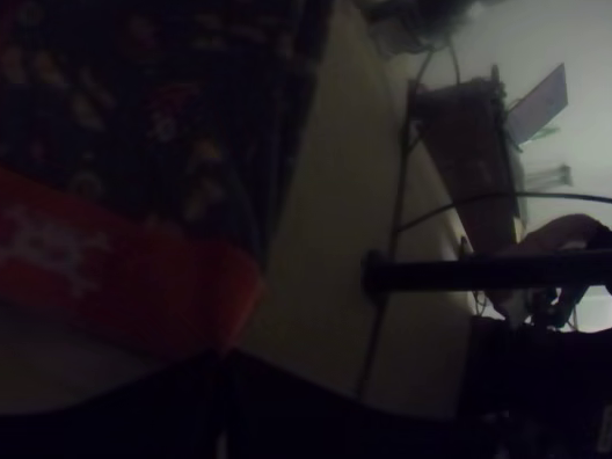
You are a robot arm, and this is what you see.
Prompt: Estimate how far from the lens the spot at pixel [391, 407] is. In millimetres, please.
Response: 419 mm

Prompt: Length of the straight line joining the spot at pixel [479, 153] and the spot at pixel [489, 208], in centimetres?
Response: 13.6 cm

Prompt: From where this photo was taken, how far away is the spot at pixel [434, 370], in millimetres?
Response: 531 mm

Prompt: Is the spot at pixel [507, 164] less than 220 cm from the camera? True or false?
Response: true

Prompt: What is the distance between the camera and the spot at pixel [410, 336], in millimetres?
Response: 464 mm

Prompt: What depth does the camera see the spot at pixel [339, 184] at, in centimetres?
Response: 36.7 cm

